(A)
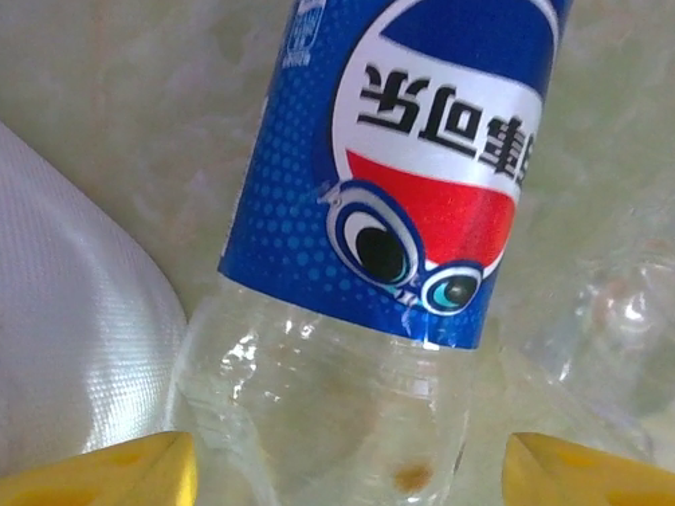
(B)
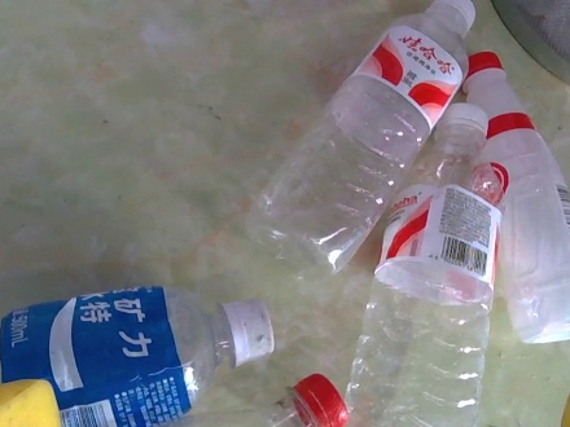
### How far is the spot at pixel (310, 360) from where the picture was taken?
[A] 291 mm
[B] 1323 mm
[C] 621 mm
[A] 291 mm

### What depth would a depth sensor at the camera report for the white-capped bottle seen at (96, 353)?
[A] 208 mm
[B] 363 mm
[A] 208 mm

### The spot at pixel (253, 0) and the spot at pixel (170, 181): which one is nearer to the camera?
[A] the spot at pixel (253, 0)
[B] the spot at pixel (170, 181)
[B] the spot at pixel (170, 181)

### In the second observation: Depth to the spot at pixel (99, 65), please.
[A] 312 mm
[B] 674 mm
[A] 312 mm

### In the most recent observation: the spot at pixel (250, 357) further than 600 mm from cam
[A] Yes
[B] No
[B] No

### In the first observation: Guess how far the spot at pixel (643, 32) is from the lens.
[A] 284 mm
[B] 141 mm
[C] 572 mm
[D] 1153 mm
[B] 141 mm

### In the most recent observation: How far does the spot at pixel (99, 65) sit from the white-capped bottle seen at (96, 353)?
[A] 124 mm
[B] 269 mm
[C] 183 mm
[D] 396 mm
[C] 183 mm

